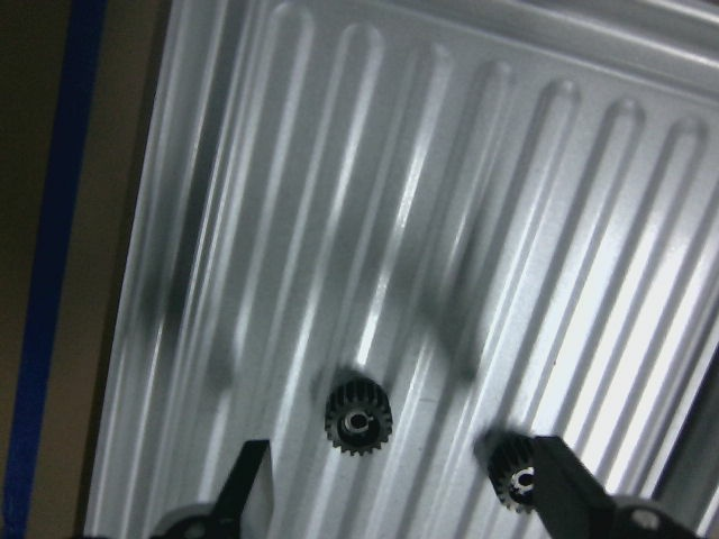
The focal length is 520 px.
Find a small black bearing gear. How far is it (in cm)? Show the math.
Position in the image: (357, 414)
Edge pixels: (358, 377), (358, 453)
Apparent size = 453 − 377 = 76 px
Actual size ≈ 2.4 cm
Depth = focal length × actual size ÷ apparent size = 520 × 2.4 ÷ 76 = 16.4 cm
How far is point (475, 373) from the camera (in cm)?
17.3
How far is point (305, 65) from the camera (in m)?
0.151
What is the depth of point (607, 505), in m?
0.112
